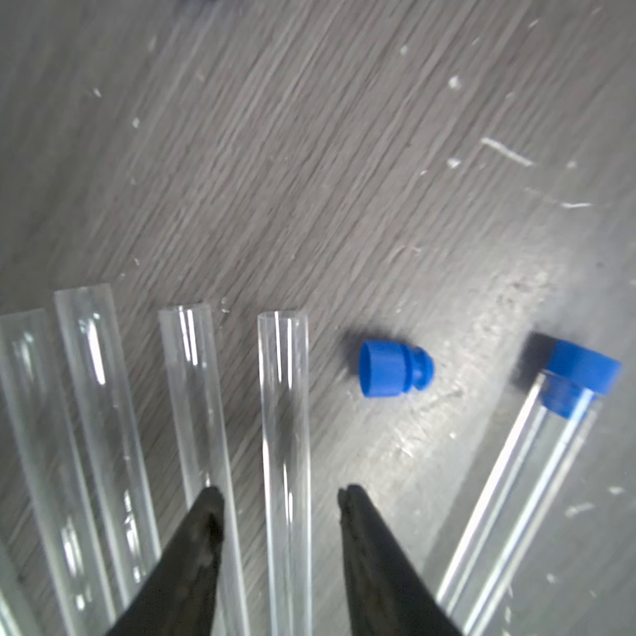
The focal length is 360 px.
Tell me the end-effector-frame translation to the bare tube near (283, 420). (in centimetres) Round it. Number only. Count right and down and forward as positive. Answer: 0, 0, 3
